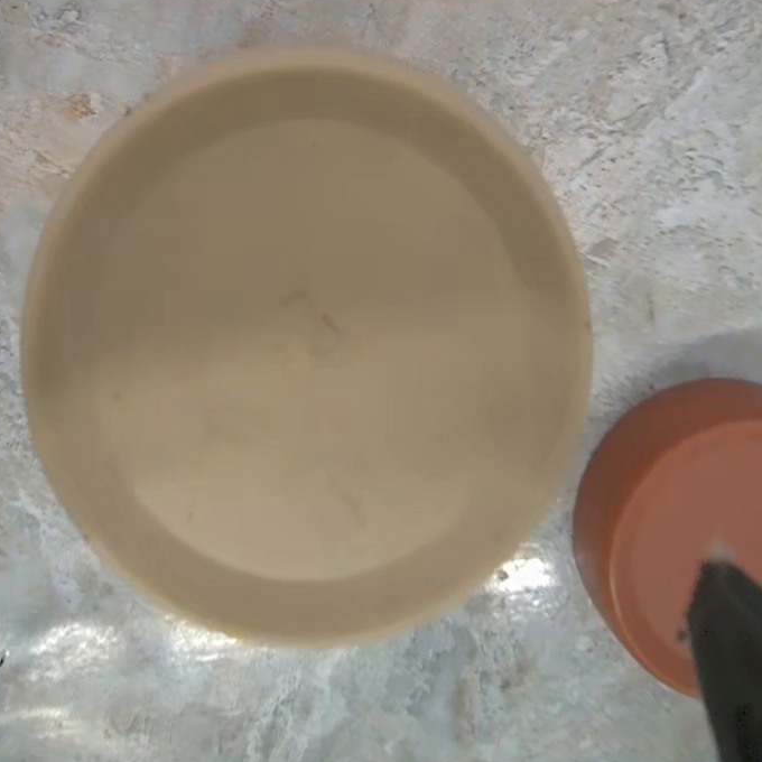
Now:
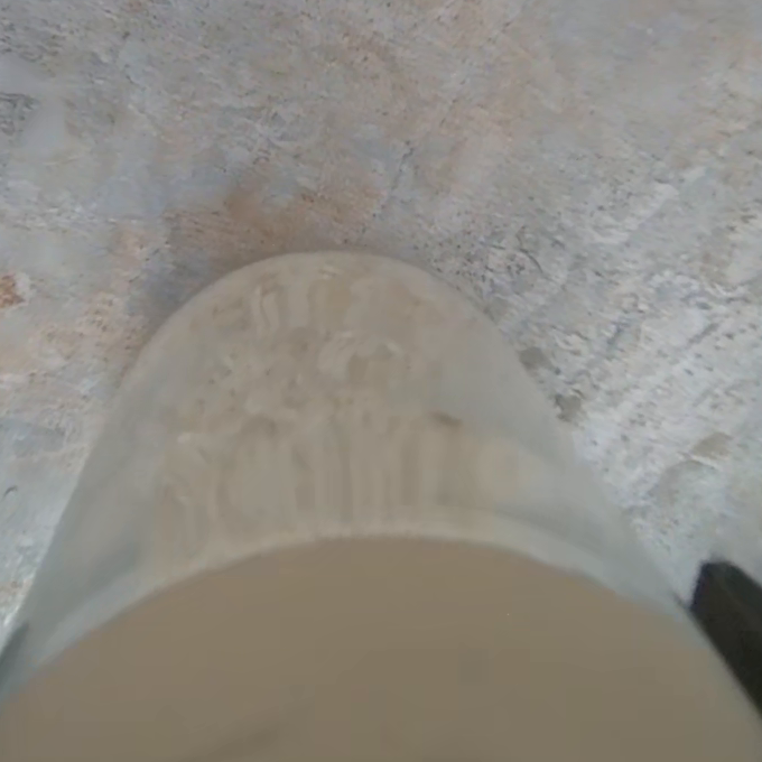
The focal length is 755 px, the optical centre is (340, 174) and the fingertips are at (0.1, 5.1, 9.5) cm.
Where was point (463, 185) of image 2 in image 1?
[411, 37]
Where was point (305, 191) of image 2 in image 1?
[297, 38]
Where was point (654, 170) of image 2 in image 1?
[550, 31]
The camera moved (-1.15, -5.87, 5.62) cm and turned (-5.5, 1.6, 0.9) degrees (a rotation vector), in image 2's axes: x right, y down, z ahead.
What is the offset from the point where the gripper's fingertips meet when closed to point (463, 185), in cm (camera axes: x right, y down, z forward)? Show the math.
In image 1: (411, 37)
Lens distortion: small
Without the rotation = (411, 37) rotated by (5.5, -1.6, -0.9) degrees = (388, -40)
Disparity in y = -40 - 185 = -225 px
Pixels from centre = -40 - 174 = -214 px
Depth = (focal length * move down - pixels from centre * move ahead) / disparity = (755 * (-5.87) - (-214) * 5.62) / (-225) = (-4431.85 - (-1202.68)) / (-225) = -3229.17 / (-225) = 14.4 cm
Right of the camera = (x - centre x) * depth / focal length = (463 - 340) * 14.4 / 755 = 2.3 cm
Down from the camera = (y - centre y) * depth / focal length = (185 - 174) * 14.4 / 755 = 0.2 cm
From the fingertips = (right, down, depth) - fingertips = (2.3, 0.2, 14.4) - (0.1, 5.1, 9.5) = (2.2, -4.9, 4.9) cm
Between the fingers? no
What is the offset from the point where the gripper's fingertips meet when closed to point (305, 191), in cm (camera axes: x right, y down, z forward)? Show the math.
In image 1: (297, 38)
Lens distortion: small
Without the rotation = (297, 38) rotated by (5.5, -1.6, -0.9) degrees = (272, -38)
Disparity in y = -38 - 191 = -229 px
Pixels from centre = -38 - 174 = -212 px
Depth = (focal length * move down - pixels from centre * move ahead) / disparity = (755 * (-5.87) - (-212) * 5.62) / (-229) = (-4431.85 - (-1191.44)) / (-229) = -3240.41 / (-229) = 14.2 cm
Right of the camera = (x - centre x) * depth / focal length = (305 - 340) * 14.2 / 755 = -0.7 cm
Down from the camera = (y - centre y) * depth / focal length = (191 - 174) * 14.2 / 755 = 0.3 cm
From the fingertips = (right, down, depth) - fingertips = (-0.7, 0.3, 14.2) - (0.1, 5.1, 9.5) = (-0.8, -4.8, 4.7) cm
Between the fingers? no
